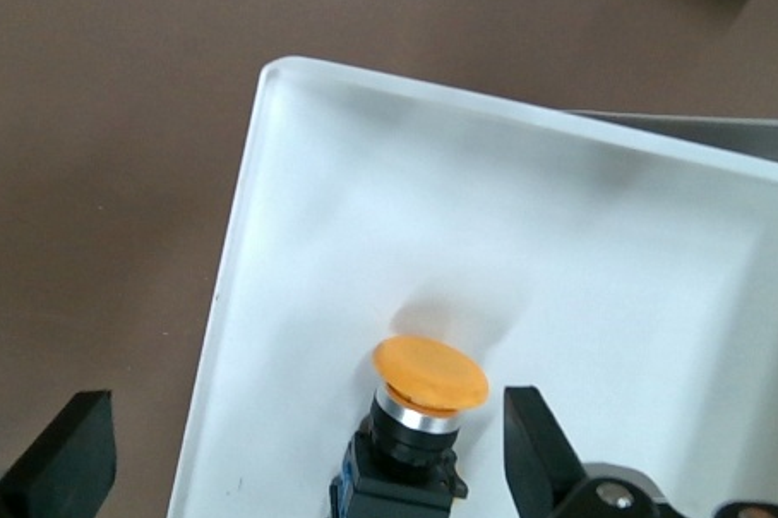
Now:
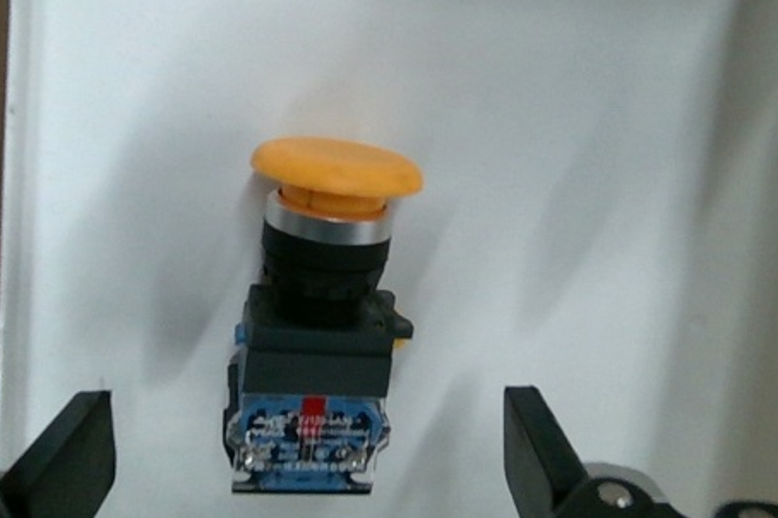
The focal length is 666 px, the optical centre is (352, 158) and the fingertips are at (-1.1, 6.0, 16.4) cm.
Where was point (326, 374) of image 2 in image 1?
[402, 515]
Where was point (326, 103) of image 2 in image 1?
[427, 316]
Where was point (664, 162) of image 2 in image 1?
[677, 379]
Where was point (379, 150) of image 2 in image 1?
[458, 350]
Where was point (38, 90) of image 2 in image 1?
[234, 280]
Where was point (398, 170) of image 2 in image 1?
[472, 387]
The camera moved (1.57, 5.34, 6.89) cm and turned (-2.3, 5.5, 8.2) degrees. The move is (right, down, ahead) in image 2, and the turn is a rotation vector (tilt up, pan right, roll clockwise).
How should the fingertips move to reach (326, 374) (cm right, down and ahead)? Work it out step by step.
Match in image 1: (402, 515)
Lens distortion: small
Corrected for the turn = (402, 515) rotated by (2.3, -5.5, -8.2) degrees = (385, 473)
Shift in y = 473 - 374 = 99 px
Pixels from centre = 473 - 158 = 315 px
Depth = (focal length × move down - pixels from centre × move ahead) / shift = (666 × 5.34 - 315 × 6.89) / 99 = (3556.44 - 2170.35) / 99 = 1386.09 / 99 = 14.0 cm
Right of the camera = (x - centre x) × depth / focal length = (326 - 352) × 14.0 / 666 = -0.5 cm
Down from the camera = (y - centre y) × depth / focal length = (374 - 158) × 14.0 / 666 = 4.5 cm
Offset = (right, down, depth) - fingertips = (-0.5, 4.5, 14.0) - (-1.1, 6.0, 16.4) = (0.6, -1.5, -2.4) cm
Would closing now pinch that exact spot? maybe
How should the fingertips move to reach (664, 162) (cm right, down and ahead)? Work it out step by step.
Match in image 1: (677, 379)
Lens distortion: small
Corrected for the turn = (677, 379) rotated by (2.3, -5.5, -8.2) degrees = (623, 300)
Shift in y = 300 - 162 = 138 px
Pixels from centre = 300 - 158 = 142 px
Depth = (focal length × move down - pixels from centre × move ahead) / shift = (666 × 5.34 - 142 × 6.89) / 138 = (3556.44 - 978.38) / 138 = 2578.06 / 138 = 18.7 cm
Right of the camera = (x - centre x) × depth / focal length = (664 - 352) × 18.7 / 666 = 8.8 cm
Down from the camera = (y - centre y) × depth / focal length = (162 - 158) × 18.7 / 666 = 0.1 cm
Offset = (right, down, depth) - fingertips = (8.8, 0.1, 18.7) - (-1.1, 6.0, 16.4) = (9.9, -5.9, 2.3) cm
Would closing now pinch that exact spot? no
